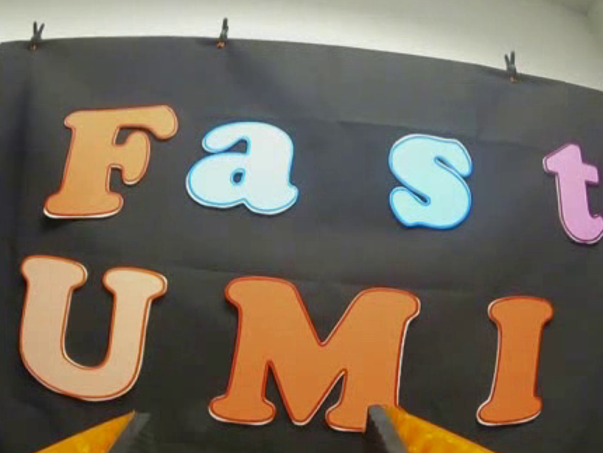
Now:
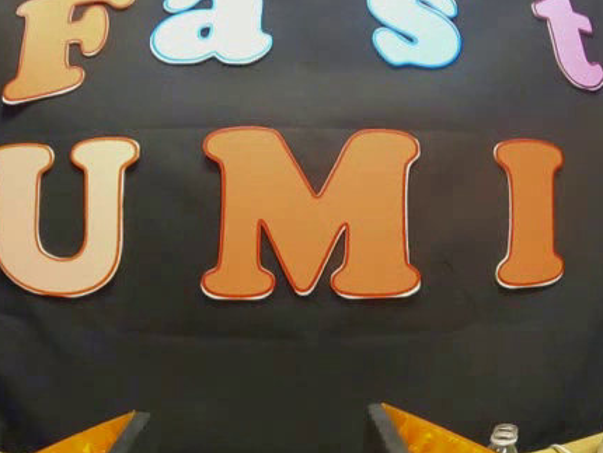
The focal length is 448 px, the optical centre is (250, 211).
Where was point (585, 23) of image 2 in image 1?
[592, 173]
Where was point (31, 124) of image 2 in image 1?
[68, 240]
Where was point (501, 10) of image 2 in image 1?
[513, 166]
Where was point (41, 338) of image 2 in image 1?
[52, 428]
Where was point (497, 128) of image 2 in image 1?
[494, 286]
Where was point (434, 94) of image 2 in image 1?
[439, 254]
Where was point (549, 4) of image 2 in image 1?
[559, 157]
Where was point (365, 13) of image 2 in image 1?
[385, 170]
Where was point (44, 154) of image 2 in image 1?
[77, 272]
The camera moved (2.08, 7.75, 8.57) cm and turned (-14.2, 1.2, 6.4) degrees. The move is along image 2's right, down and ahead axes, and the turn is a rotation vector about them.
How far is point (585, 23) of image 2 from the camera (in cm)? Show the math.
Match in image 1: (592, 173)
Lens distortion: too large to triangulate
Depth by eye ~ 67.5 cm
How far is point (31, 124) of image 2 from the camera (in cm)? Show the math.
Match in image 1: (68, 240)
Lens distortion: too large to triangulate
Depth by eye ~ 73.1 cm
